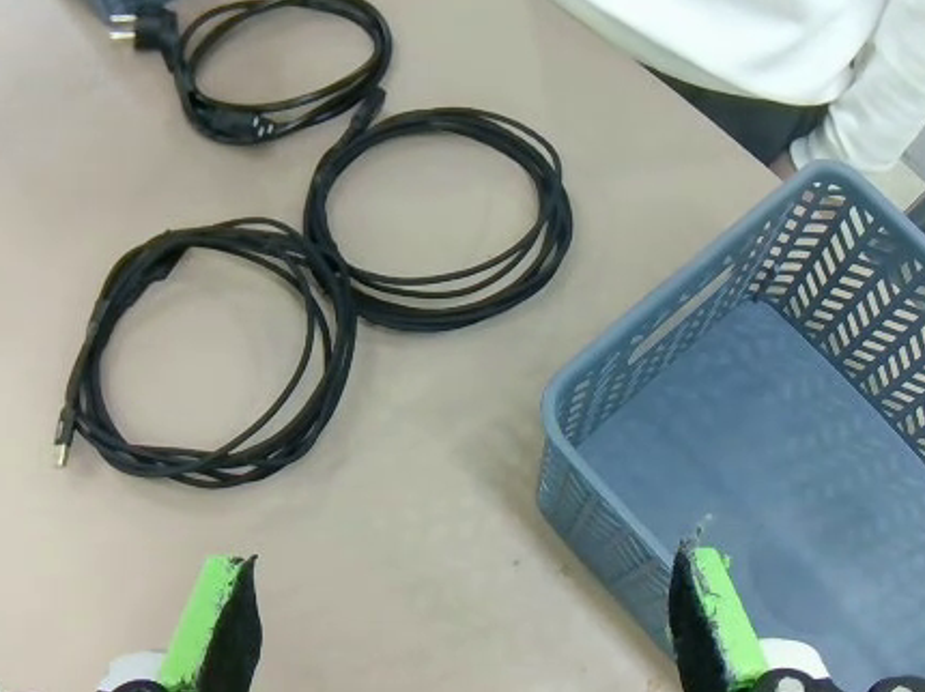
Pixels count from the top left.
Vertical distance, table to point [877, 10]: 0.10 m
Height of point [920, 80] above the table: 0.07 m
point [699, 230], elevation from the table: 0.00 m
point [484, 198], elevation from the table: 0.00 m
